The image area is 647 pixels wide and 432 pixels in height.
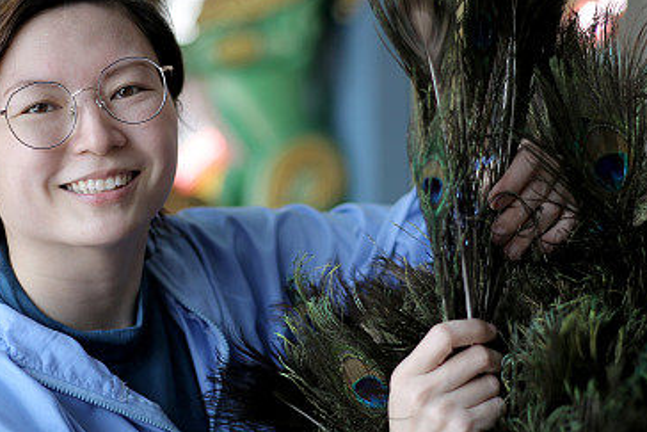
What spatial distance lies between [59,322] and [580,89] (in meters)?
0.60

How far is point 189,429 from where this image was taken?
4.68 feet

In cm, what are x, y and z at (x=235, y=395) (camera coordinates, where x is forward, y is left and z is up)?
(132, 8, -16)

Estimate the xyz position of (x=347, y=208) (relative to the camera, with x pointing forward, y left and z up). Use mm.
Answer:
(1711, -28, 8)

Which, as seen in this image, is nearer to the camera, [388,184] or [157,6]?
[157,6]

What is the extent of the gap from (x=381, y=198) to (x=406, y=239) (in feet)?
6.92

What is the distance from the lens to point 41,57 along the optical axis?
1.33 meters

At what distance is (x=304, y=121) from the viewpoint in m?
3.71

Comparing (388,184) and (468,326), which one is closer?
(468,326)

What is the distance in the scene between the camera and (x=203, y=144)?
18.5 ft

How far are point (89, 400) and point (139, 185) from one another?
20 cm

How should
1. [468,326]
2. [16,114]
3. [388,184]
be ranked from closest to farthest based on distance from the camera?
1. [468,326]
2. [16,114]
3. [388,184]

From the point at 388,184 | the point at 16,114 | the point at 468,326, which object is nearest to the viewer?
the point at 468,326

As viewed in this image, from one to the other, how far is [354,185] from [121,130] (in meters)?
2.34

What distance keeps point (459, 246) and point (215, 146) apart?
3427 mm

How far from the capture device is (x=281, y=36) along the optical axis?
3.65 meters

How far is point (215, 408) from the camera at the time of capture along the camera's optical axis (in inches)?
54.3

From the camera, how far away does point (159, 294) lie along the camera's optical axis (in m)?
1.54

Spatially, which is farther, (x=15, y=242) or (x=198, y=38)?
(x=198, y=38)

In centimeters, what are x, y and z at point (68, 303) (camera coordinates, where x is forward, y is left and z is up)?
(143, 25, -8)

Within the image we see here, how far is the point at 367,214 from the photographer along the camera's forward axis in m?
1.69

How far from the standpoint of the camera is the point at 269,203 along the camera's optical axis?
146 inches

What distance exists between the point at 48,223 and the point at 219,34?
2.44 m
